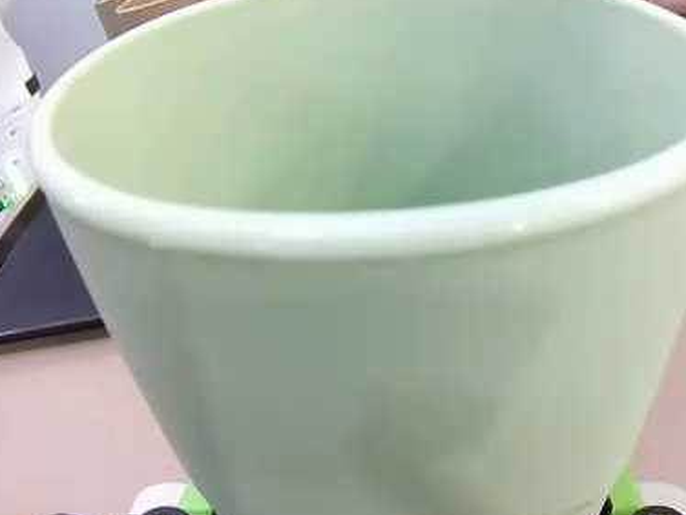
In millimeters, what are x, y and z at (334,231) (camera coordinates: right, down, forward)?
(-1, -2, 48)

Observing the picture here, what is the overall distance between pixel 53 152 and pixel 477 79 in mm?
70

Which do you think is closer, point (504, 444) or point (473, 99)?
point (504, 444)

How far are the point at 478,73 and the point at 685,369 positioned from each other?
0.21 m

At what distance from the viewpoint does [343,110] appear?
0.11 metres

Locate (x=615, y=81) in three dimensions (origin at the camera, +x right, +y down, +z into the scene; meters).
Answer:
(0.040, -0.026, 0.090)

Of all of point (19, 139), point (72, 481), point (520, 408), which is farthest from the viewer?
point (19, 139)

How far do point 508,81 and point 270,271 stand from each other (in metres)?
0.07

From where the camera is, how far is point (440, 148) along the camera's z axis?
11.5 cm

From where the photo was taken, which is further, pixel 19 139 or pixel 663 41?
pixel 19 139

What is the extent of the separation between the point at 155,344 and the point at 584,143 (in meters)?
0.07

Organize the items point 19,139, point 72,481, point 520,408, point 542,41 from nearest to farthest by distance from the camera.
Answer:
point 520,408 < point 542,41 < point 72,481 < point 19,139

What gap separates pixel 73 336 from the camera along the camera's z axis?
40.4cm

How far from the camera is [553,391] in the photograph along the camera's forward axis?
60mm

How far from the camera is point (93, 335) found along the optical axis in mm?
400

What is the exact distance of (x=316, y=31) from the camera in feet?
0.35

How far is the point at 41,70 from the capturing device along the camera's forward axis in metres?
4.01

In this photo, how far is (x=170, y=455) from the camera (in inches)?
11.86

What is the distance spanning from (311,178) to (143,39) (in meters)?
0.04

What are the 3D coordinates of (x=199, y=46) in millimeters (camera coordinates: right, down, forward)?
(-23, -33, 98)

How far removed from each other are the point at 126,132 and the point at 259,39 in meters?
0.03

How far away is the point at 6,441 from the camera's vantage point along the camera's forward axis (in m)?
0.34

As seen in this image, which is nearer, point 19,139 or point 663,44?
point 663,44
